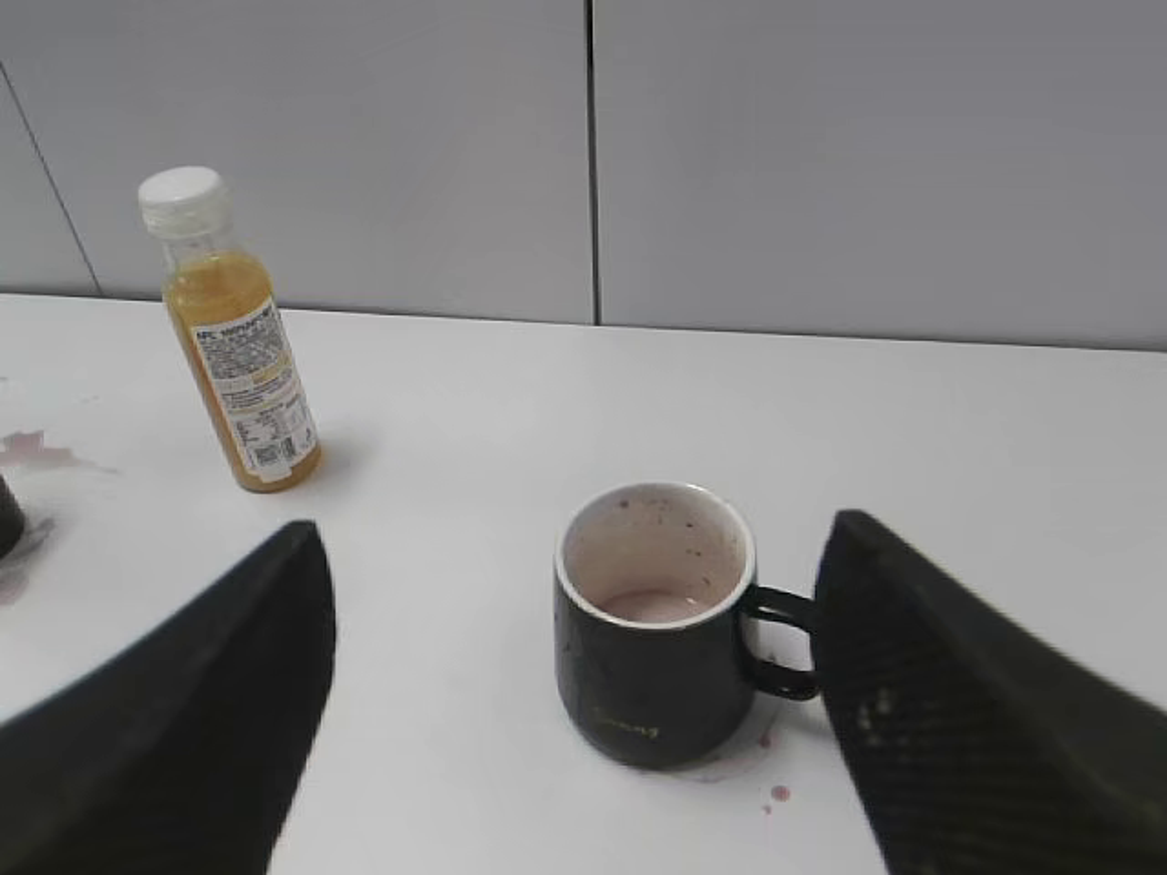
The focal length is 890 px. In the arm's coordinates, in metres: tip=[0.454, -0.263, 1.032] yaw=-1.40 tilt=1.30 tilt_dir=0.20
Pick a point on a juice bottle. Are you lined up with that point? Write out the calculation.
Juice bottle: at (216, 292)
Where the gripper would land if lowered straight down: below the image
Gap right in the image ~ -0.188 m
Gap up in the image ~ 0.302 m
Image right, in the arm's axes = (cos(yaw), sin(yaw)) = (cos(-1.40), sin(-1.40)) = (0.170, -0.985)
Image up, in the arm's axes = (-sin(yaw), cos(yaw)) = (0.985, 0.170)
Move = gap right * image right + gap up * image up = -0.188 * (0.170, -0.985) + 0.302 * (0.985, 0.170) = (0.266, 0.237) m
New position = tip + move = (0.454, -0.263) + (0.266, 0.237) = (0.720, -0.026) m
Length of the move = sqrt(0.266**2 + 0.237**2) = 0.356 m
Lined up (within 0.02 m)? 0.356 >= 0.02, so no
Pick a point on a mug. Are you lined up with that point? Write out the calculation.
Mug: at (659, 593)
Where the gripper would land if lowered straight down: below the image
Gap right in the image ~ 0.019 m
Gap up in the image ~ 0.192 m
Image right, in the arm's axes = (cos(yaw), sin(yaw)) = (cos(-1.40), sin(-1.40)) = (0.170, -0.985)
Image up, in the arm's axes = (-sin(yaw), cos(yaw)) = (0.985, 0.170)
Move = gap right * image right + gap up * image up = 0.019 * (0.170, -0.985) + 0.192 * (0.985, 0.170) = (0.192, 0.014) m
New position = tip + move = (0.454, -0.263) + (0.192, 0.014) = (0.646, -0.249) m
Length of the move = sqrt(0.192**2 + 0.014**2) = 0.193 m
Lined up (within 0.02 m)? 0.193 >= 0.02, so no
